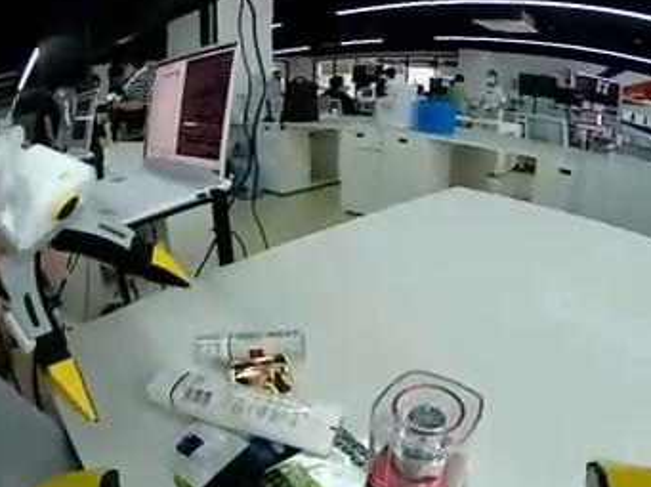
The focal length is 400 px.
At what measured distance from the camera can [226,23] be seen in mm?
3730

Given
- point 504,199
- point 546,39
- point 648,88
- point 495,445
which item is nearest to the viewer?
point 495,445

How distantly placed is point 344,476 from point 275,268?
0.413m

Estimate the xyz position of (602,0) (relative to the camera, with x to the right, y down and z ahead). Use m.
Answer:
(2.863, -2.764, 2.993)

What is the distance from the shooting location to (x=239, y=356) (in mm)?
412

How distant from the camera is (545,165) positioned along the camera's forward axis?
2090mm

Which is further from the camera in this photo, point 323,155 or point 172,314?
point 323,155

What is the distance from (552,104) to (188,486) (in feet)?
17.617

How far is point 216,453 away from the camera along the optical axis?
296mm

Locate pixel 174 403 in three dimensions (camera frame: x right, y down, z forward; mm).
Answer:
(-142, 143, 332)

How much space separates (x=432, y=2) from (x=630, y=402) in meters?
5.181

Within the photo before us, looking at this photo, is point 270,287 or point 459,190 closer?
point 270,287

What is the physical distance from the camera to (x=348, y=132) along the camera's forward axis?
3145 mm

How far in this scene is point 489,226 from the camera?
837mm

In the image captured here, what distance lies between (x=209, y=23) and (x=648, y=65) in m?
5.816

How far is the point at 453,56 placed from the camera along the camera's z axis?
4880 millimetres

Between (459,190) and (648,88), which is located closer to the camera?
(459,190)

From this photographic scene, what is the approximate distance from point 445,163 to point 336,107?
1948 mm

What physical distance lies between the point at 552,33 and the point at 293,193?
4188 mm

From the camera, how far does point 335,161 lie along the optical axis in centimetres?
407.7

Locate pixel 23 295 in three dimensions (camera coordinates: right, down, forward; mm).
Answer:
(-217, 29, 228)

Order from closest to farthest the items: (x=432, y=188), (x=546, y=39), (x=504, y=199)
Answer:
(x=504, y=199) → (x=432, y=188) → (x=546, y=39)

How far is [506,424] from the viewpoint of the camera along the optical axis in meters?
0.314
